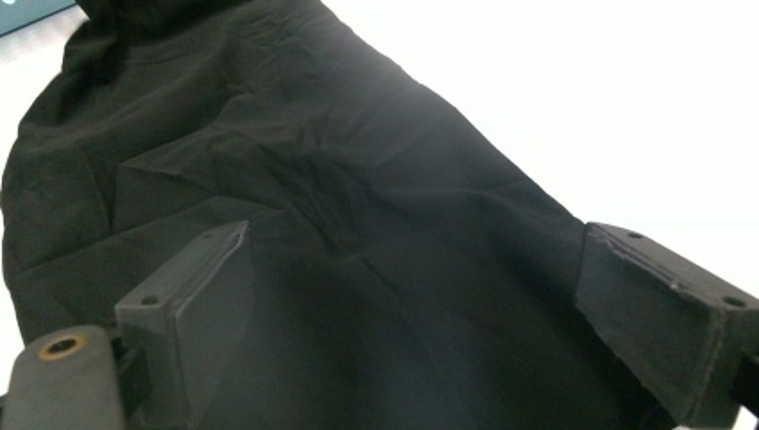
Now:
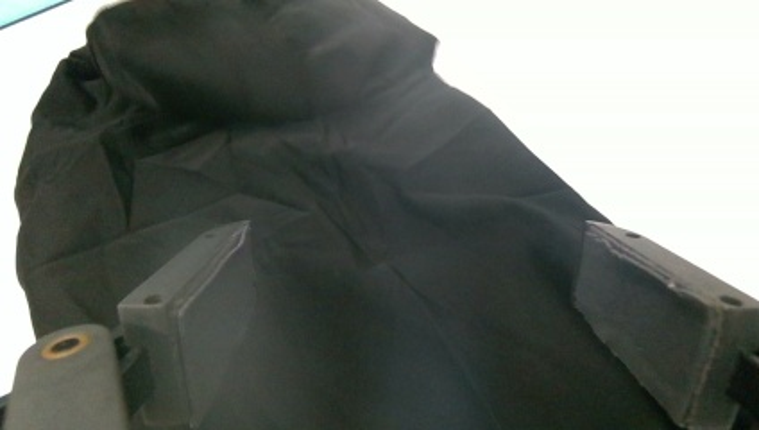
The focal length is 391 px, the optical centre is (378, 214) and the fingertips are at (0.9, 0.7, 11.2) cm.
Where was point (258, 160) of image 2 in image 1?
[236, 164]
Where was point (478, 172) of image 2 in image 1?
[444, 169]
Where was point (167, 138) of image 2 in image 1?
[149, 145]
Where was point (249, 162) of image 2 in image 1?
[228, 165]
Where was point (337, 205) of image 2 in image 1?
[311, 202]
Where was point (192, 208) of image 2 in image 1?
[174, 210]
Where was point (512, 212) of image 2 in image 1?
[476, 203]
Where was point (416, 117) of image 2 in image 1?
[386, 118]
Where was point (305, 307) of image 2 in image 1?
[280, 300]
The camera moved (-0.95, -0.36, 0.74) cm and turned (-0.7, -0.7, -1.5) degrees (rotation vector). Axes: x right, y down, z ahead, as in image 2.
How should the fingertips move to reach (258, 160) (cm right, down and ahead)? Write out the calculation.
Match in image 1: (236, 164)
Lens distortion: small
Without the rotation = (236, 164) rotated by (0.7, 0.7, 1.5) degrees = (243, 156)
Shift in x = 243 − 258 = -15 px
Pixels from centre = 243 − 378 = -135 px
Depth = (focal length × move right − pixels from centre × move ahead) / shift = (391 × (-0.95) − (-135) × 0.74) / (-15) = (-371.45 − (-99.9)) / (-15) = -271.55 / (-15) = 18.1 cm
Right of the camera = (x − centre x) × depth / focal length = (258 − 378) × 18.1 / 391 = -5.6 cm
Down from the camera = (y − centre y) × depth / focal length = (160 − 214) × 18.1 / 391 = -2.5 cm
Offset = (right, down, depth) − fingertips = (-5.6, -2.5, 18.1) − (0.9, 0.7, 11.2) = (-6.5, -3.2, 6.9) cm
Between the fingers? no
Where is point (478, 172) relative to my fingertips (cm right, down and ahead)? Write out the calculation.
Match in image 1: (444, 169)
Lens distortion: small
Without the rotation = (444, 169) rotated by (0.7, 0.7, 1.5) degrees = (450, 166)
Shift in x = 450 − 478 = -28 px
Pixels from centre = 450 − 378 = 72 px
Depth = (focal length × move right − pixels from centre × move ahead) / shift = (391 × (-0.95) − 72 × 0.74) / (-28) = (-371.45 − 53.28) / (-28) = -424.73 / (-28) = 15.2 cm
Right of the camera = (x − centre x) × depth / focal length = (478 − 378) × 15.2 / 391 = 3.9 cm
Down from the camera = (y − centre y) × depth / focal length = (172 − 214) × 15.2 / 391 = -1.6 cm
Offset = (right, down, depth) − fingertips = (3.9, -1.6, 15.2) − (0.9, 0.7, 11.2) = (3.0, -2.3, 4.0) cm
Between the fingers? no
